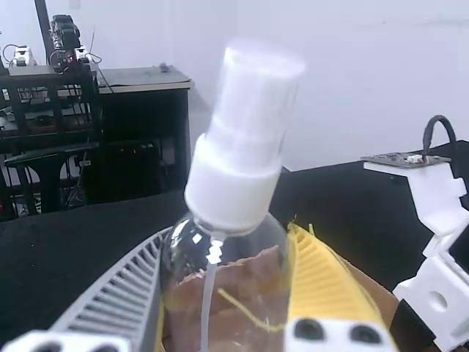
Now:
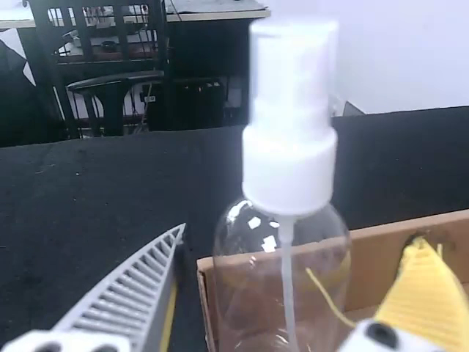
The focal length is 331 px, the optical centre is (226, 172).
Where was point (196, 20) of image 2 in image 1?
[127, 91]
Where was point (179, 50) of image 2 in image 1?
[113, 118]
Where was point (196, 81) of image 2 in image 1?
[131, 143]
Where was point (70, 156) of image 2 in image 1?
[24, 231]
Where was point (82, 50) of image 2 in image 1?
[16, 125]
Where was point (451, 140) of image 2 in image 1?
[320, 191]
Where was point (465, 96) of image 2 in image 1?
[352, 148]
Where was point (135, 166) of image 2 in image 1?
[81, 234]
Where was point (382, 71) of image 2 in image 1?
[291, 129]
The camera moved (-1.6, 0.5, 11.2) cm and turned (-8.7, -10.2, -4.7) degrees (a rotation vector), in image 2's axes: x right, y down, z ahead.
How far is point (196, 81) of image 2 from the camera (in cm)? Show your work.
Match in image 1: (131, 143)
Lens distortion: small
With the camera's turn undone = (131, 143) rotated by (8.7, 10.2, 4.7) degrees = (195, 88)
Disparity in y = 88 - 81 = 7 px, too small to triangulate
Depth ≈ 147.5 cm
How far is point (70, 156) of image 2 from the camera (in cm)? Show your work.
Match in image 1: (24, 231)
Lens distortion: small
With the camera's turn undone = (24, 231) rotated by (8.7, 10.2, 4.7) degrees = (98, 164)
Disparity in x = 98 - 70 = 28 px
Pixels from centre = 98 - 226 = -128 px
Depth = (focal length · move right - pixels from centre · move ahead) / disparity = (331 · (-1.6) - (-128) · 11.2) / 28 = (-529.6 - (-1433.6)) / 28 = 904 / 28 = 32.3 cm
